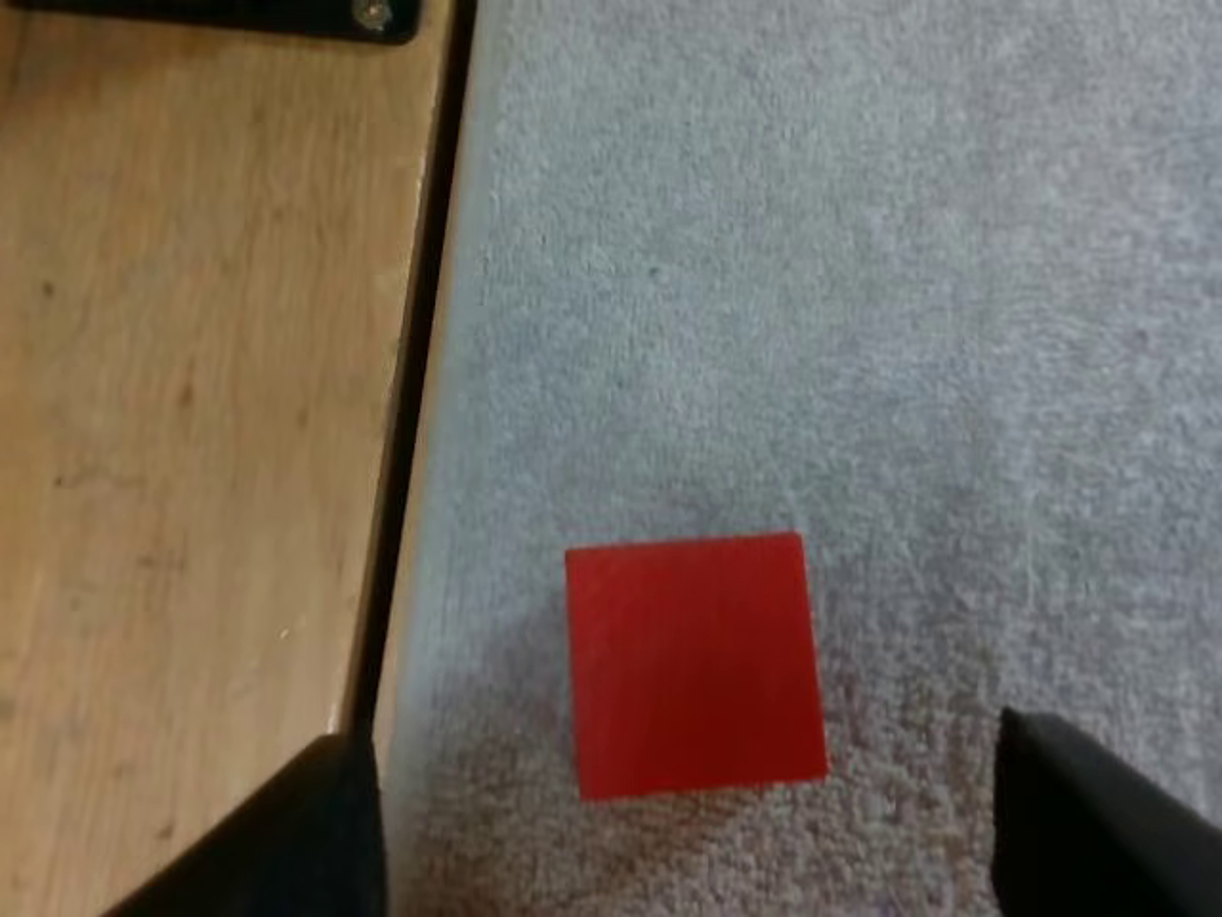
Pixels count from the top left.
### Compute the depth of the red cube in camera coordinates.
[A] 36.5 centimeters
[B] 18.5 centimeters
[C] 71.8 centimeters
B

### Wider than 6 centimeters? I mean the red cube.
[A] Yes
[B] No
B

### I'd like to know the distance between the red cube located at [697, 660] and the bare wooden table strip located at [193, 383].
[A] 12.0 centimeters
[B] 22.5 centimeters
A

